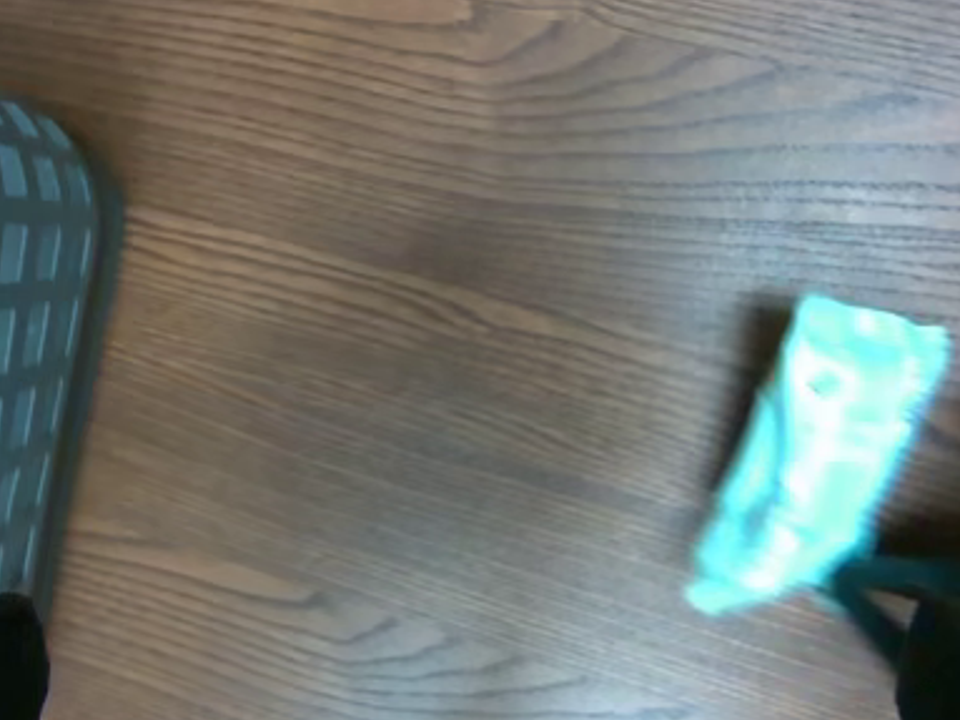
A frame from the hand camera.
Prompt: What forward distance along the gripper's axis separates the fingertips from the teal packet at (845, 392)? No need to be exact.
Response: Looks like 21 cm.

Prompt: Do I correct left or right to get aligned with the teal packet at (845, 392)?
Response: It's right for the teal packet at (845, 392).

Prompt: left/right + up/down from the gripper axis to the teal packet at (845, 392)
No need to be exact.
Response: It's 15 cm to the right and 8 cm down in the gripper's frame.

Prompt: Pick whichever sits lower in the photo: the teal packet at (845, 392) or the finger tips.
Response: The finger tips are lower in the photo.

